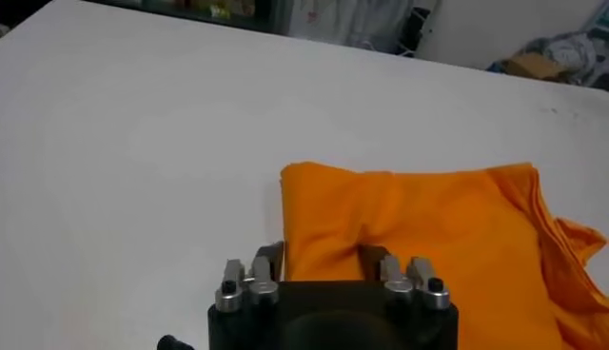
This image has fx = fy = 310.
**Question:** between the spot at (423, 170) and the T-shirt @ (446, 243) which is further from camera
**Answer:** spot at (423, 170)

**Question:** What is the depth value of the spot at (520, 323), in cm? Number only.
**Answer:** 24.5

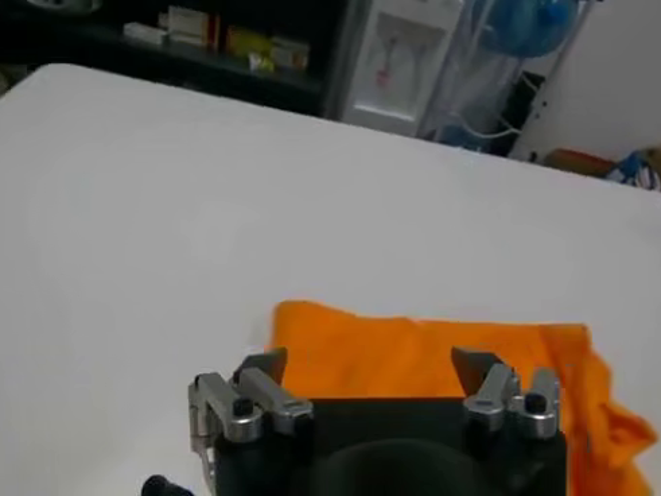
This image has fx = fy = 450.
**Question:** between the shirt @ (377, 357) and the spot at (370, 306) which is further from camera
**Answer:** spot at (370, 306)

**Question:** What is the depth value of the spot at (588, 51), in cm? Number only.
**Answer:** 181.2

